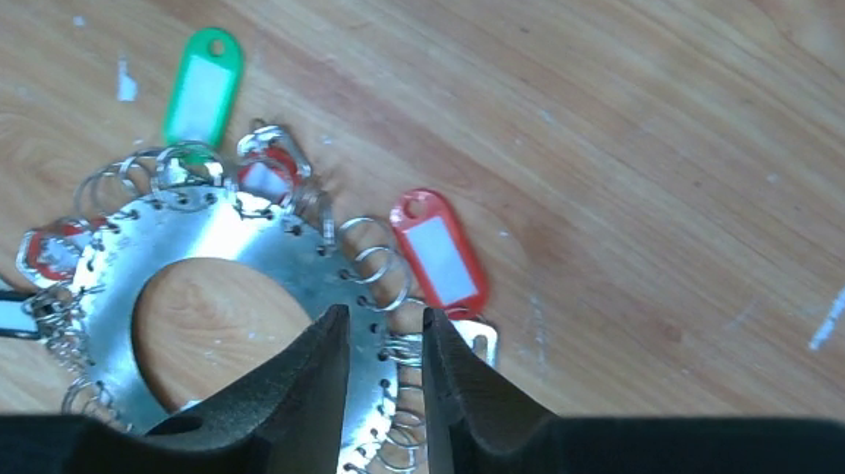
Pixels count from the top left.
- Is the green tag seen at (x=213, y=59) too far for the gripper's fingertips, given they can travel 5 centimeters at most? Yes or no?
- yes
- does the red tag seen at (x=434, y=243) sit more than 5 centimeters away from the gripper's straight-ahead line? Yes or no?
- no
